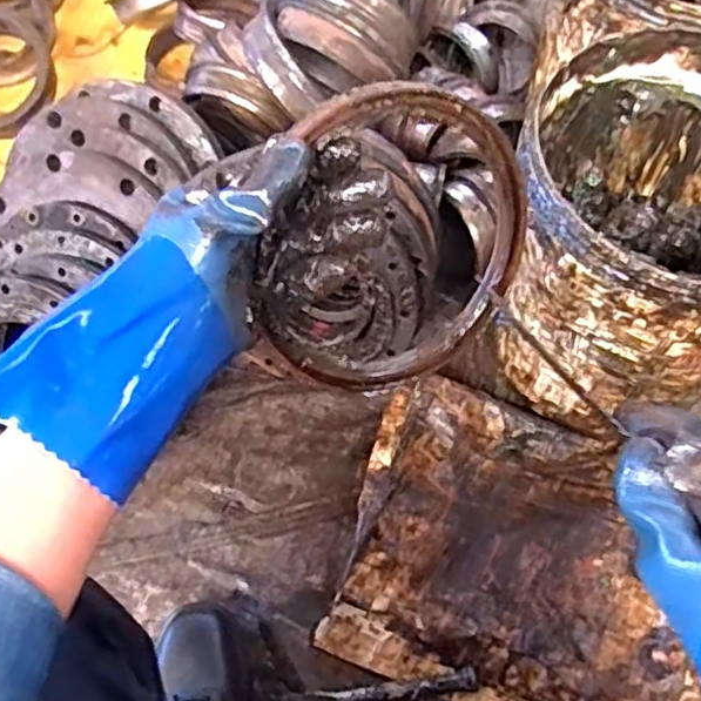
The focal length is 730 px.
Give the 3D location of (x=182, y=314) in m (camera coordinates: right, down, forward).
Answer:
(-0.083, -0.017, 0.369)

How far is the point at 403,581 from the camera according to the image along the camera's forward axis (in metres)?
0.747

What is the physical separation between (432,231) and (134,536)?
470 mm

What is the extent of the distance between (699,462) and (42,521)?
272 mm

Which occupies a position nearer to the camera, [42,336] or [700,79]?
[42,336]

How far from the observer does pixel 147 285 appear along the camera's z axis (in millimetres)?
361

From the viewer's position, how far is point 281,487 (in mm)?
831

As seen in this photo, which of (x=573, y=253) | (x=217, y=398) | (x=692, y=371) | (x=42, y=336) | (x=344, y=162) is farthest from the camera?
(x=217, y=398)

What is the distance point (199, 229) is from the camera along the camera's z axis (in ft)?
1.187

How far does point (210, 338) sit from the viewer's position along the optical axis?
0.378m

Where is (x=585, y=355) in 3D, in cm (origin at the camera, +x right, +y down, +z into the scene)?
(23.0, 0.5, 70.8)

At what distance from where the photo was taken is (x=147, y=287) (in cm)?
36.1

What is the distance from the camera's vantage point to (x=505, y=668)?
71.0 centimetres

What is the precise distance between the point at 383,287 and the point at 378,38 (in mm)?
298

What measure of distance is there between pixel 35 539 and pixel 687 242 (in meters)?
0.767

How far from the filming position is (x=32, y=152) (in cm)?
85.7

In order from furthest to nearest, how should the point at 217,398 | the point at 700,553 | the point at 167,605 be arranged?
the point at 217,398
the point at 167,605
the point at 700,553

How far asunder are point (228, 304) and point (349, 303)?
48.8 cm

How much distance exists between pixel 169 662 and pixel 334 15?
2.328 ft

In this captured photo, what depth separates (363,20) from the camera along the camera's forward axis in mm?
849

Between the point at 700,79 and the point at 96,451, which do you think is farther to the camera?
the point at 700,79

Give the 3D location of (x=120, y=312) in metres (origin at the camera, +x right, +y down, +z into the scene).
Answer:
(-0.108, -0.017, 0.353)

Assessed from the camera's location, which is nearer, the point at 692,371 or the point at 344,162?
the point at 344,162
